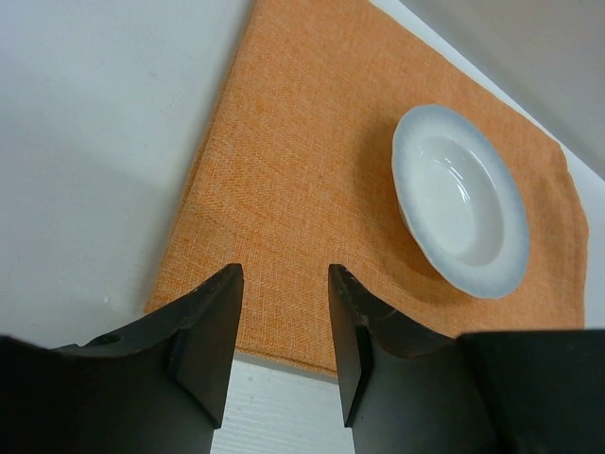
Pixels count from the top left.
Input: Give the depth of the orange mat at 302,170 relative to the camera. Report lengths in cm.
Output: 28.0 centimetres.
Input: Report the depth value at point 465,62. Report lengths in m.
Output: 0.497 metres.
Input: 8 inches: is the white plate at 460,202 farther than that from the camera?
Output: Yes.
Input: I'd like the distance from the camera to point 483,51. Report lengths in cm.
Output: 51.1 centimetres.
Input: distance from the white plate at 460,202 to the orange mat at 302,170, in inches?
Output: 7.2 inches.
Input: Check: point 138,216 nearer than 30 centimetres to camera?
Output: Yes.
